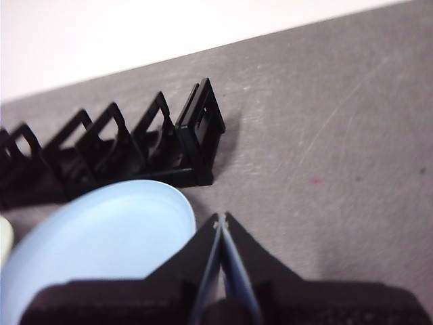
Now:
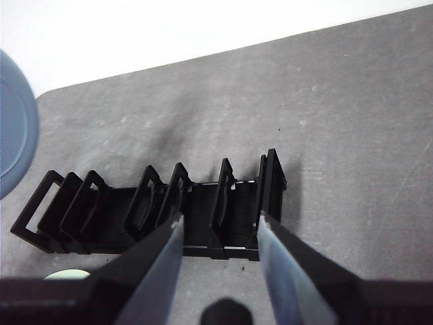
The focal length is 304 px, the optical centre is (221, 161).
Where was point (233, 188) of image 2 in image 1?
[170, 133]
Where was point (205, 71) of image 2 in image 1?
[162, 69]
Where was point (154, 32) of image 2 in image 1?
[116, 35]
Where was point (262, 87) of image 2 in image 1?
[213, 71]
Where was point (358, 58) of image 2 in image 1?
[299, 45]
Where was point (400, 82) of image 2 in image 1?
[334, 53]
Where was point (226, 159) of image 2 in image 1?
[160, 93]
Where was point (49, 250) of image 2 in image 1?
out of view
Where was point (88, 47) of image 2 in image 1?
[51, 52]
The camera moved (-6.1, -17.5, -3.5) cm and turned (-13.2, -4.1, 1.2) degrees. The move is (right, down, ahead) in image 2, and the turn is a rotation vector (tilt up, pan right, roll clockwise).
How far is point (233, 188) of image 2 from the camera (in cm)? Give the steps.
Same point in image 1: (170, 133)
Lens distortion: small
With the camera's turn undone = (170, 133) rotated by (13.2, 4.1, -1.2) degrees = (189, 61)
Shift in y = 61 - 188 = -127 px
Pixels from centre = 61 - 161 = -100 px
Depth = (focal length · move down - pixels from centre · move ahead) / shift = (304 · (-17.5) - (-100) · (-3.5)) / (-127) = (-5320 - 350) / (-127) = -5670 / (-127) = 44.6 cm
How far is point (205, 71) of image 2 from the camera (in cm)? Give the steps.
Same point in image 1: (162, 69)
Lens distortion: small
With the camera's turn undone = (162, 69) rotated by (13.2, 4.1, -1.2) degrees = (177, -12)
Shift in y = -12 - 71 = -83 px
Pixels from centre = -12 - 161 = -173 px
Depth = (focal length · move down - pixels from centre · move ahead) / shift = (304 · (-17.5) - (-173) · (-3.5)) / (-83) = (-5320 - 605.5) / (-83) = -5925.5 / (-83) = 71.4 cm
